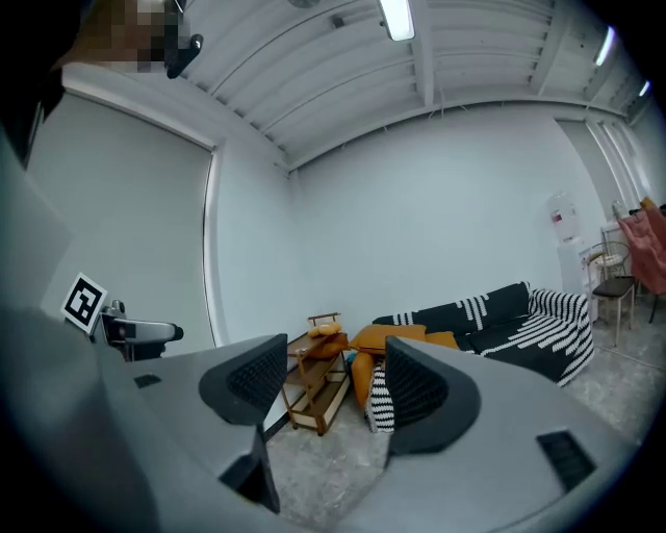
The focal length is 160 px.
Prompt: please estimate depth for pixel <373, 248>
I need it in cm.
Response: 154.9 cm.

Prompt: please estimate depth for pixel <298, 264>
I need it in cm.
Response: 171.0 cm.

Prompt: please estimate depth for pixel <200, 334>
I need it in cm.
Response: 78.6 cm.

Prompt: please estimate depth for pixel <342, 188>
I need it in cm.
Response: 172.7 cm.

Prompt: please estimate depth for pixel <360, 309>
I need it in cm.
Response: 156.4 cm.

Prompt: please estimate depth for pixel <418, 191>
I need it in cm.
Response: 138.2 cm.

